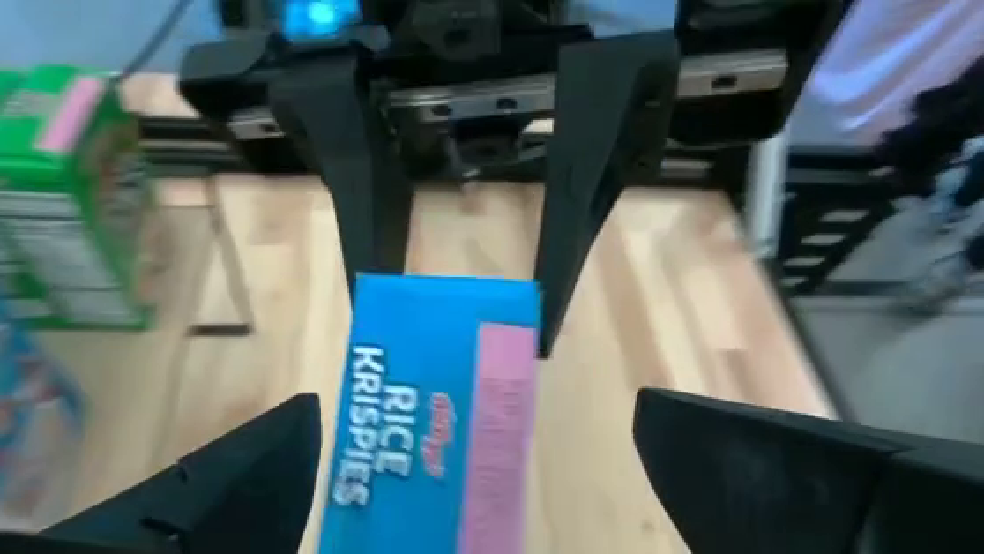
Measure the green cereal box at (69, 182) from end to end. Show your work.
Physical span ≈ 12.6 cm
Opposite edges: (14, 92), (149, 313)
Apparent span = √((149 - 14)² + (313 - 92)²) = 259 px
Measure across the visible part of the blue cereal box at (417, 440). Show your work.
Physical span ≈ 3.6 cm
Opposite edges: (337, 430), (526, 454)
Apparent span = √((526 - 337)² + (454 - 430)²) = 191 px
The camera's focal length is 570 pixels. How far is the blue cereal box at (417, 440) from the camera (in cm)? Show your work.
Distance from the camera = focal length × physical span / apparent span = 570 × 3.6 / 191 = 10.7 cm
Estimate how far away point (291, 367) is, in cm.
50.1
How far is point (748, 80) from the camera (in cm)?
16.4
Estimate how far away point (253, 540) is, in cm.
7.6
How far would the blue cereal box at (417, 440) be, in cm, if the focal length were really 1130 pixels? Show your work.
Distance from the camera = focal length × physical span / apparent span = 1130 × 3.6 / 191 = 21.3 cm
